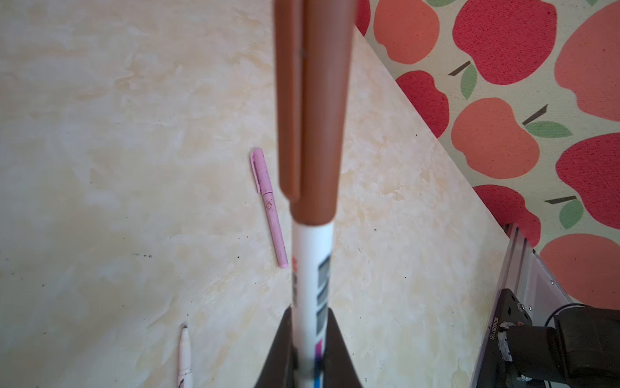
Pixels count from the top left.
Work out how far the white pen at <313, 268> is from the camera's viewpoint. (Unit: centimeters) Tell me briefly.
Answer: Close to 5 cm.
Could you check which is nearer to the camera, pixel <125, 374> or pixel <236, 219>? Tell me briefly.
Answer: Pixel <125, 374>.
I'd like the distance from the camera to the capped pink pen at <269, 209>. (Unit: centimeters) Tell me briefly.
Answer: Roughly 26 cm.
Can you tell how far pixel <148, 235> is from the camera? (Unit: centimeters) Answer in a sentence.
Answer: Pixel <148, 235> sits about 20 cm away.
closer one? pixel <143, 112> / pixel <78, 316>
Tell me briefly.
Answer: Pixel <78, 316>.
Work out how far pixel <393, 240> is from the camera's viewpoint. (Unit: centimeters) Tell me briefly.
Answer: 34 cm from the camera.
